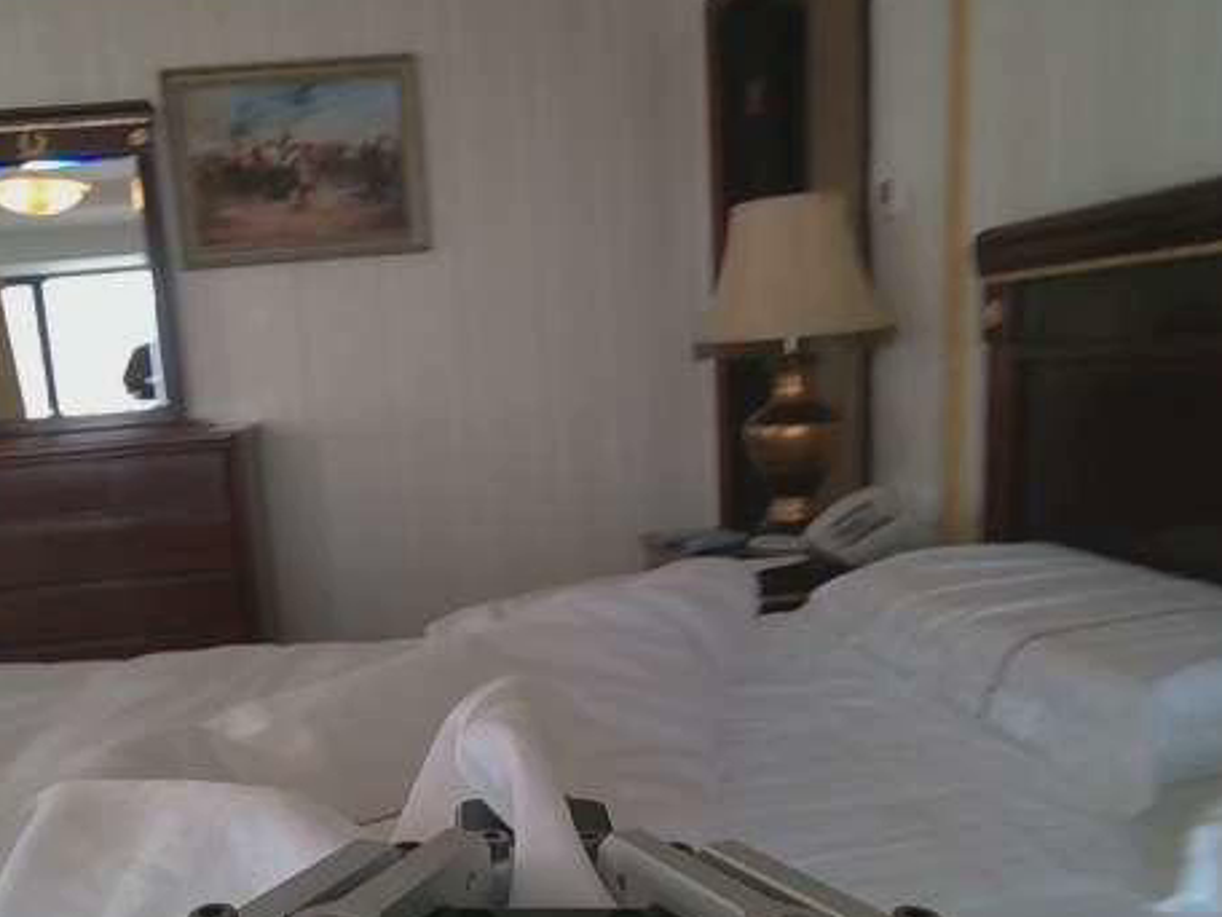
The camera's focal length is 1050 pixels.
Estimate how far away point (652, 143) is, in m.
3.395
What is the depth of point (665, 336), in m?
3.518
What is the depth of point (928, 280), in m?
2.110
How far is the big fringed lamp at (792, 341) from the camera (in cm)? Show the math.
Real size ≈ 59.5 cm
Opposite edges: (761, 472), (828, 193)
Size in pixels = sqrt((828 - 761)^2 + (472 - 193)^2) = 287 px
Depth = focal length * real size / size in pixels = 1050 * 59.5 / 287 = 217.7 cm
